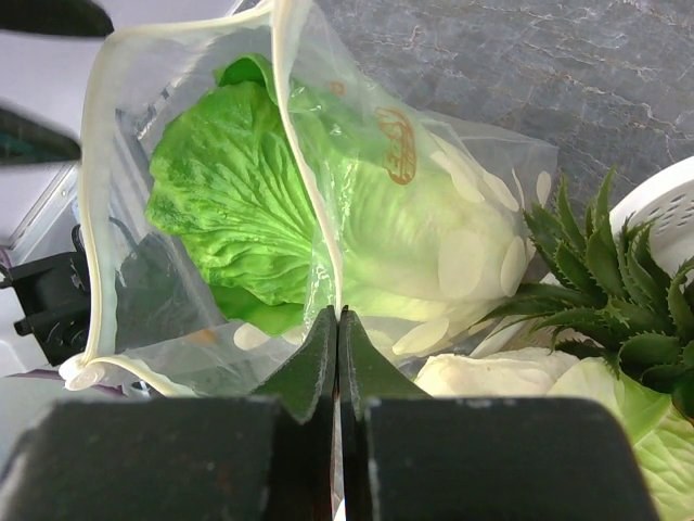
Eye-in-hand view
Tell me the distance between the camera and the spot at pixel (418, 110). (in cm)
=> 35.7
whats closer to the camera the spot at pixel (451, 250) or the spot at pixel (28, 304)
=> spot at pixel (451, 250)
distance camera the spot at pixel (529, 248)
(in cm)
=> 23.0
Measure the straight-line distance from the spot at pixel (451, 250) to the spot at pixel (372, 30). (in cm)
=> 28.7
